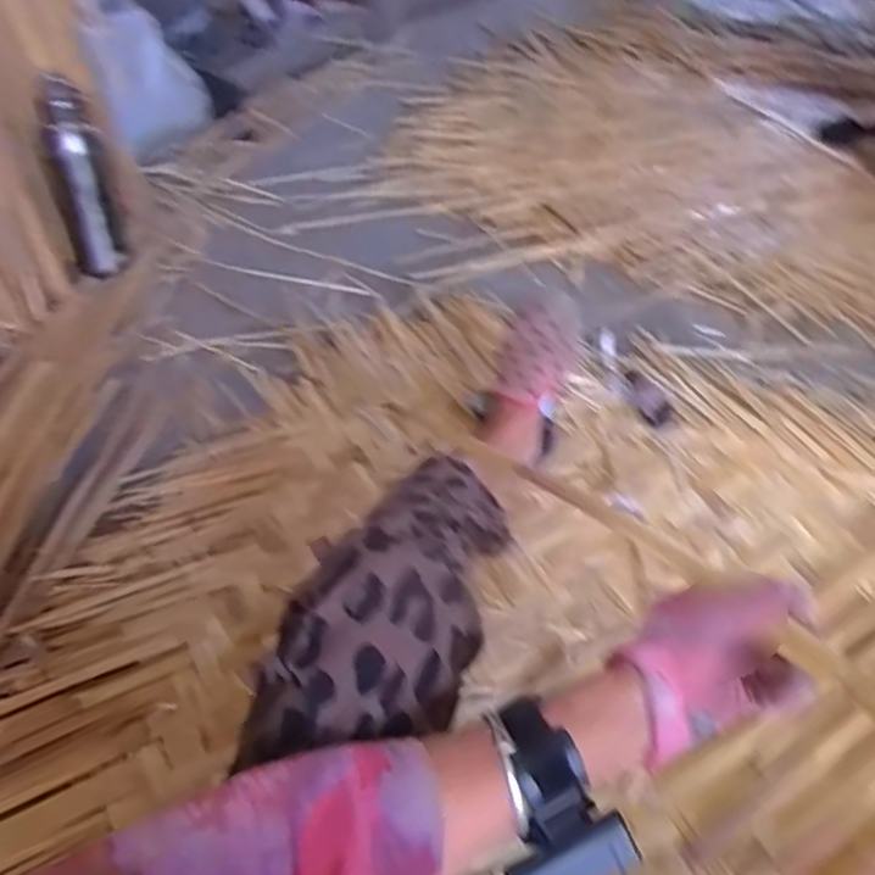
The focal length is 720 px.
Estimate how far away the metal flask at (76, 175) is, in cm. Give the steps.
Edges: (50, 73), (112, 276)
Physical size: about 28.7 cm
Size in the image = sqrt((112 - 50)^2 + (276 - 73)^2) = 212 px
Depth = focal length * physical size / size in the image = 720 * 28.7 / 212 = 97.5 cm
